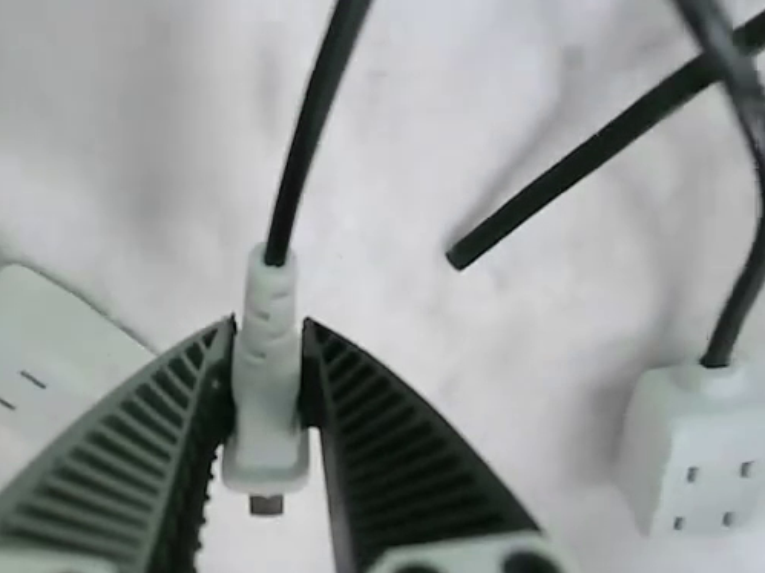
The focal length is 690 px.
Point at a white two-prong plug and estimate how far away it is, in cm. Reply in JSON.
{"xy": [264, 403], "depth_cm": 11.5}
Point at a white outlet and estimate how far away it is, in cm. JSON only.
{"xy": [23, 363], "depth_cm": 15.5}
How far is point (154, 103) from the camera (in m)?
0.135
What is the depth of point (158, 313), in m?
0.168
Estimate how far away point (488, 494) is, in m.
0.087
